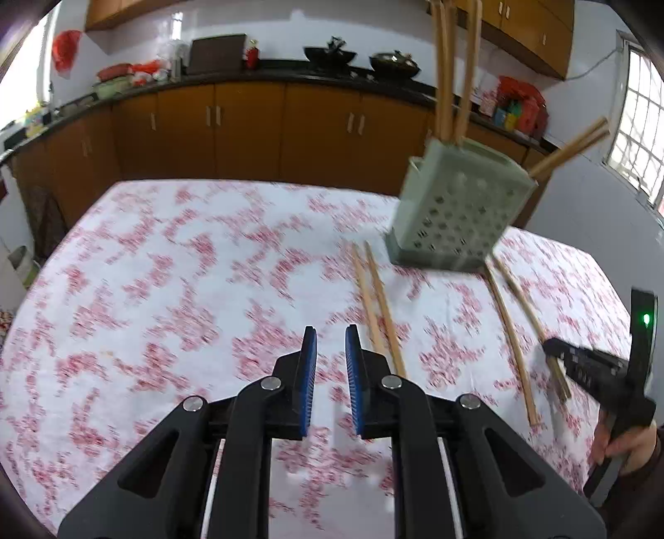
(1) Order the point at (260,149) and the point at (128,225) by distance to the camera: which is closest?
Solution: Between the point at (128,225) and the point at (260,149), the nearer to the camera turns out to be the point at (128,225).
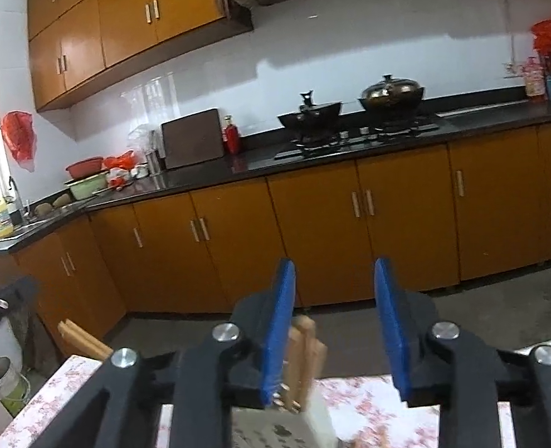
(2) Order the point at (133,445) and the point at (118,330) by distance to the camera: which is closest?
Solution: Between the point at (118,330) and the point at (133,445), the nearer to the camera turns out to be the point at (133,445).
